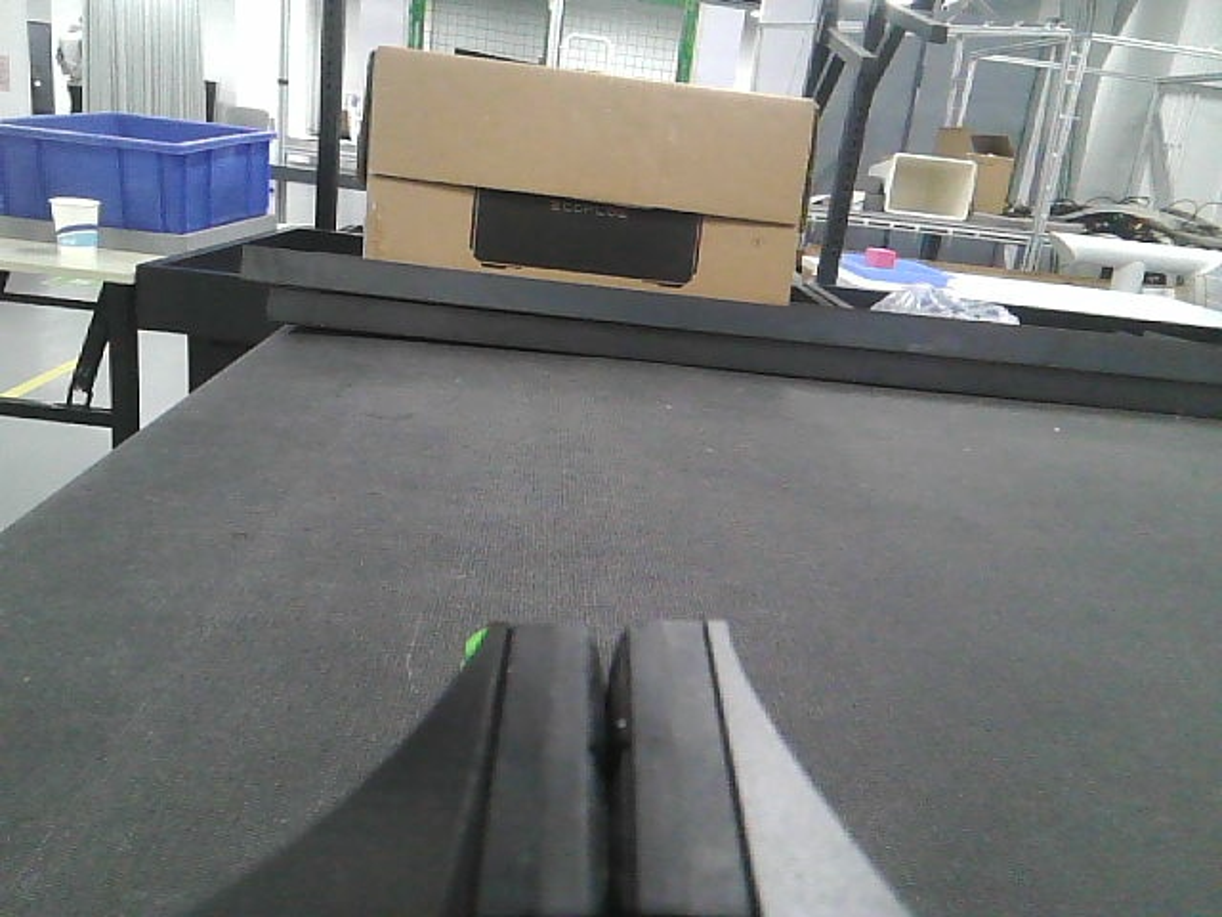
Depth estimate for the blue bin at (132,169), please. No need to be exact.

4 feet

Is the cardboard box at (585,172) more than 2 feet wide, edge to edge? Yes or no?

no

Is the cardboard box at (585,172) farther from the camera than the paper cup at (77,220), or is it the other way around?

the paper cup

